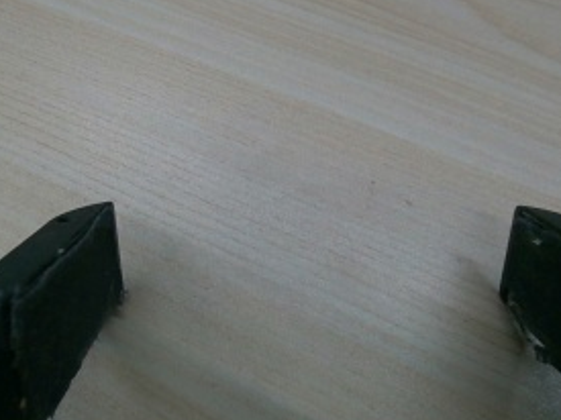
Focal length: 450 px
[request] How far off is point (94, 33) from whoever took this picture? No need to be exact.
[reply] 14 centimeters
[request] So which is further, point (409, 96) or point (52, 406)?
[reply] Point (409, 96)
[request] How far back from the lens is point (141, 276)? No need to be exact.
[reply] 10 centimeters
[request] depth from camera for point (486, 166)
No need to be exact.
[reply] 12 centimeters
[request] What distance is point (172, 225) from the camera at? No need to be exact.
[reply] 11 centimeters
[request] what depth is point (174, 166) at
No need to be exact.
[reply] 12 centimeters
